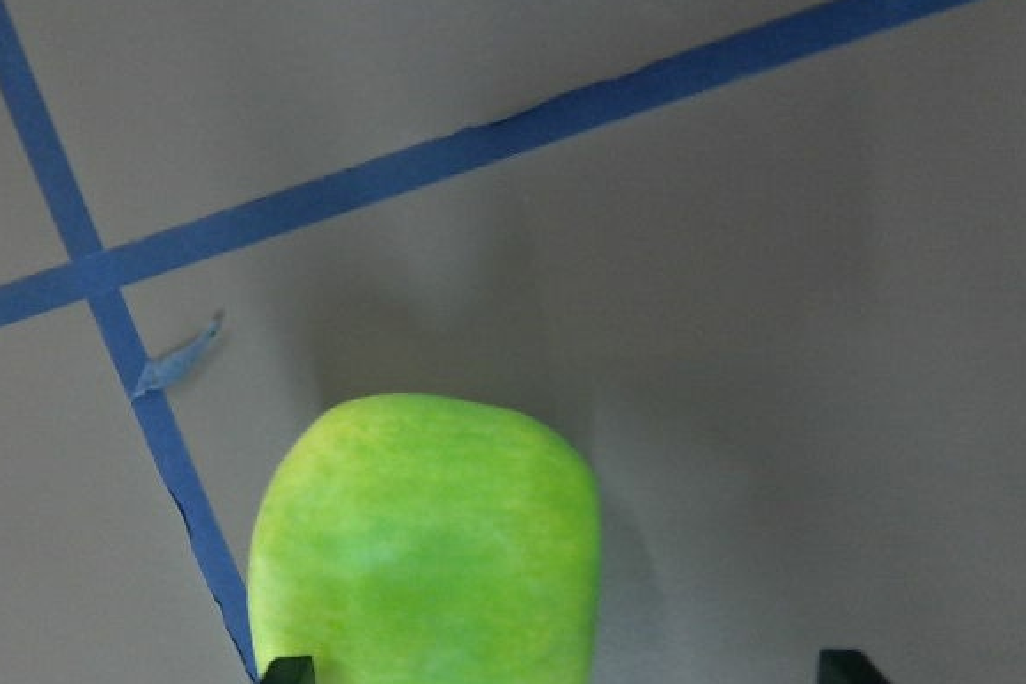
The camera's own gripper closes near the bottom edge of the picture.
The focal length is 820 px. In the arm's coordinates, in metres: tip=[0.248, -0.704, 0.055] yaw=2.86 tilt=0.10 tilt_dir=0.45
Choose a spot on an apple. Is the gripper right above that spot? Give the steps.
Apple: at (424, 559)
Where the gripper would land: (561, 671)
Error right in the picture ~ -0.024 m
Error up in the picture ~ 0.026 m
Picture right, in the arm's axes = (cos(yaw), sin(yaw)) = (cos(2.86), sin(2.86)) = (-0.961, 0.278)
Picture up, in the arm's axes = (-sin(yaw), cos(yaw)) = (-0.278, -0.961)
Move = error right * picture right + error up * picture up = -0.024 * (-0.961, 0.278) + 0.026 * (-0.278, -0.961) = (0.016, -0.032) m
Target = tip + move = (0.248, -0.704) + (0.016, -0.032) = (0.264, -0.736) m
Length of the move = sqrt(0.016**2 + (-0.032)**2) = 0.036 m
Lined up (within 0.02 m)? 0.036 >= 0.02, so no
